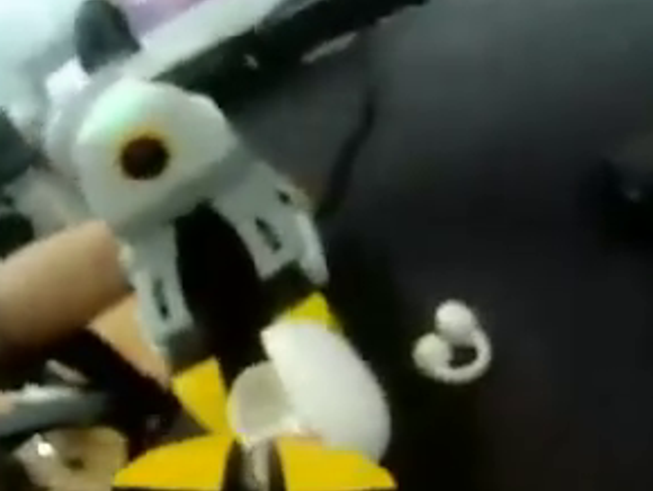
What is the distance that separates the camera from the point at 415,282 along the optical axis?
0.219 metres

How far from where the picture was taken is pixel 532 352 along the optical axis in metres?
0.163

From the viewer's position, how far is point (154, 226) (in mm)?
218

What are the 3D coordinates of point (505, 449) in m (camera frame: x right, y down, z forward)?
(0.061, 0.067, 0.139)

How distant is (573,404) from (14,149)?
2.410 meters

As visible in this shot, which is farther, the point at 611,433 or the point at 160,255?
the point at 160,255

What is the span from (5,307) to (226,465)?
0.335 metres

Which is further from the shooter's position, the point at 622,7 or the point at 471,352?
the point at 622,7

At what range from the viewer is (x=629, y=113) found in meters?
0.235

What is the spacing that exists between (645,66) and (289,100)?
1.250 feet

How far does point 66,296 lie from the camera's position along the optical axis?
1.076ft

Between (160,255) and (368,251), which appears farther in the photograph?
(368,251)

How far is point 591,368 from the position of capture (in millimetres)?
146

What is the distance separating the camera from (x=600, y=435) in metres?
0.126

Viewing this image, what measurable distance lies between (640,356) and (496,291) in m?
0.071

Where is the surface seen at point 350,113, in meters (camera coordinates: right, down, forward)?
(0.023, -0.117, 0.416)

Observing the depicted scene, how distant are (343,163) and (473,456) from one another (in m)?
0.242

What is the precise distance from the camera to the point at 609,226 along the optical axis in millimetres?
188

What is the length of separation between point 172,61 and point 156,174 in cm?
36.7

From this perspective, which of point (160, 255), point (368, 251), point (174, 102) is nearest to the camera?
point (174, 102)

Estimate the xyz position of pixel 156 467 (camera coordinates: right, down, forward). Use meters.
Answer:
(-0.033, 0.047, 0.086)

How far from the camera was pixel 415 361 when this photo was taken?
18.5 centimetres

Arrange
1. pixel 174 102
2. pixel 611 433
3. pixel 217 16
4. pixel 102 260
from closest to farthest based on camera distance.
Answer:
pixel 611 433, pixel 174 102, pixel 102 260, pixel 217 16
